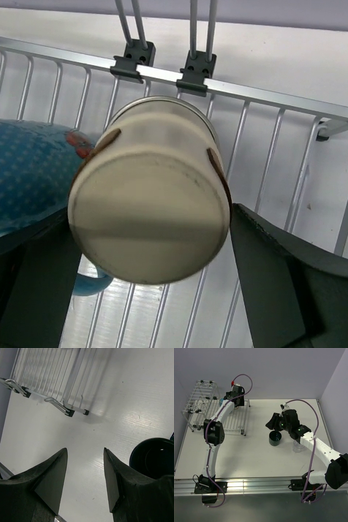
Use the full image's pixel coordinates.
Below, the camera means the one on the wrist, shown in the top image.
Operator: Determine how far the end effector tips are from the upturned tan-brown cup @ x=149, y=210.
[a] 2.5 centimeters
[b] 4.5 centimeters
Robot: b
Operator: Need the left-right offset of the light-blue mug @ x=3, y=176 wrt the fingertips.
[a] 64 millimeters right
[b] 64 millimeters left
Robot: b
